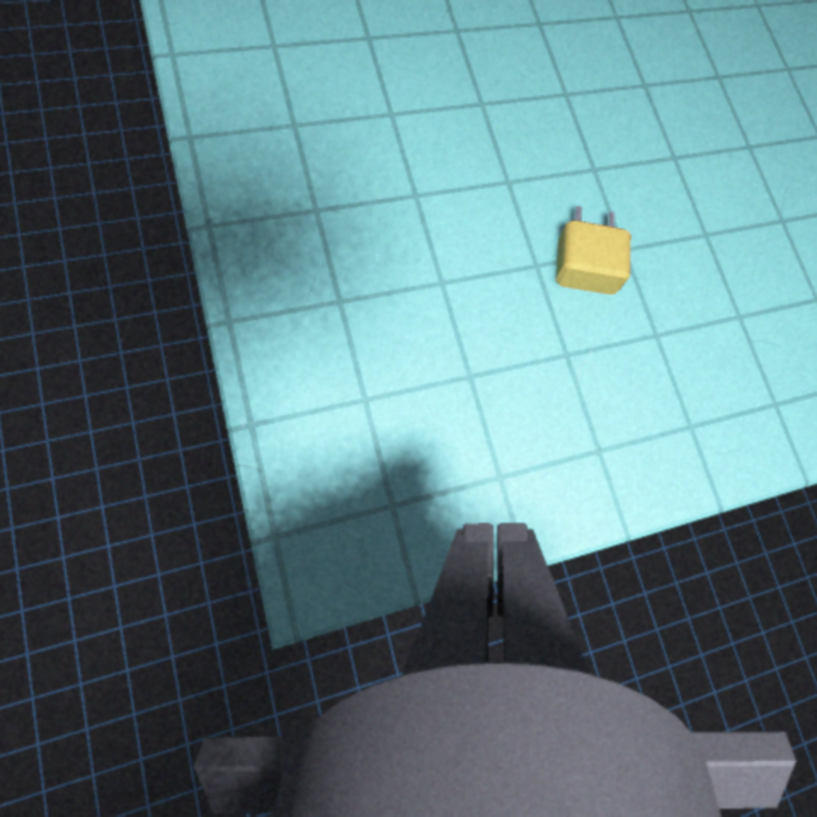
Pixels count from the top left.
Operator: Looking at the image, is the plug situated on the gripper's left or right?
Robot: right
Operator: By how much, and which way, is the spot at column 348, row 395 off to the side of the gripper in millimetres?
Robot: left by 71mm
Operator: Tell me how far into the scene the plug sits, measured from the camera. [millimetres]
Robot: roughly 356mm
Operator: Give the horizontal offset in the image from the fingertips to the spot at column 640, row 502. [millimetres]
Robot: right by 73mm
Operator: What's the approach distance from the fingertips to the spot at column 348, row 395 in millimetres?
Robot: roughly 165mm
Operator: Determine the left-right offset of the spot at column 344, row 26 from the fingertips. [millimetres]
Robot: left by 86mm
